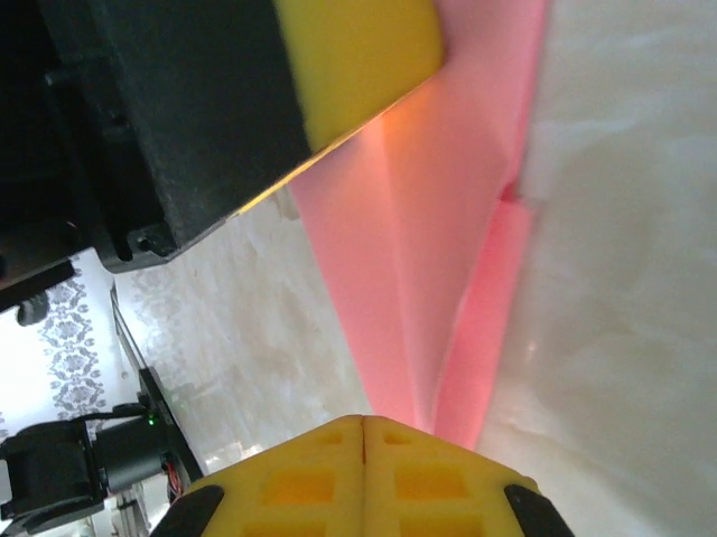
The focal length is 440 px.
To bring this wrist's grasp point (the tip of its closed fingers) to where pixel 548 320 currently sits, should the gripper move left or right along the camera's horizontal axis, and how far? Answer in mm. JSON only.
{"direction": "right", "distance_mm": 38}

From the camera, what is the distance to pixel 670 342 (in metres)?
0.07

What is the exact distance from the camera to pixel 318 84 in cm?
7.8

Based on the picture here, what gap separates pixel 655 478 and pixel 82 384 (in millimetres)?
811

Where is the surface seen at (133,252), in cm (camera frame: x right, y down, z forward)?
(-4.8, -0.5, 9.4)

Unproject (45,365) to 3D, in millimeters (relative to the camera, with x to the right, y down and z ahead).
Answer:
(-475, 140, 661)

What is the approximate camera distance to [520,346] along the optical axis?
9.6 cm

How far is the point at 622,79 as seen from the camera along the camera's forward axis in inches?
2.78

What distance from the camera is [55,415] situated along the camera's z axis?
0.69 metres

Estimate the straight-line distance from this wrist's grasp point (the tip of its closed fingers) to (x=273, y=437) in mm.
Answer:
149

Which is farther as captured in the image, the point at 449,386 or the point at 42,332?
the point at 42,332

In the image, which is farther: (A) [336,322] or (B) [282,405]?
(B) [282,405]

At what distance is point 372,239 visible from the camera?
5.16 inches

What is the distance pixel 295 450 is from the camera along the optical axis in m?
0.07

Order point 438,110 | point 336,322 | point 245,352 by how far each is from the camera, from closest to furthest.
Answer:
point 438,110, point 336,322, point 245,352

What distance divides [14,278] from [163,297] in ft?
1.05

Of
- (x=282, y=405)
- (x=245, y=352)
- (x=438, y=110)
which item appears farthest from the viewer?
(x=245, y=352)

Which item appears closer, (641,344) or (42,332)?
(641,344)

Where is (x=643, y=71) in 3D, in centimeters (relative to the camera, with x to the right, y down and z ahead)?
(4.5, -3.2, 6.8)

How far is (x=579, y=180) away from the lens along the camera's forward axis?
0.08 metres

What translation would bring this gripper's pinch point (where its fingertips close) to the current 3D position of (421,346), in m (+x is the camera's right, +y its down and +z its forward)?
(0.017, -0.015, 0.029)

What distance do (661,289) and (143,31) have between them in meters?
0.10

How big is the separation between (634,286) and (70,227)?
111 millimetres

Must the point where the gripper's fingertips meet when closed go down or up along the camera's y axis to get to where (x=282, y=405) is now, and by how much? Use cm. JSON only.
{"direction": "down", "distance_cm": 2.8}

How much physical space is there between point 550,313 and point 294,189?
0.10 meters

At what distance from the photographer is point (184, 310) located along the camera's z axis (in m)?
0.33

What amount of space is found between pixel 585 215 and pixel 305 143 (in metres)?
0.05
